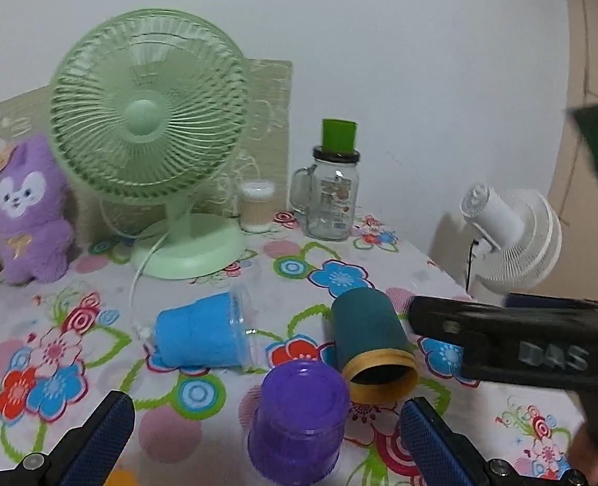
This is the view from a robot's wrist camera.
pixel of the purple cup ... (298, 423)
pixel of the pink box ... no pink box in view
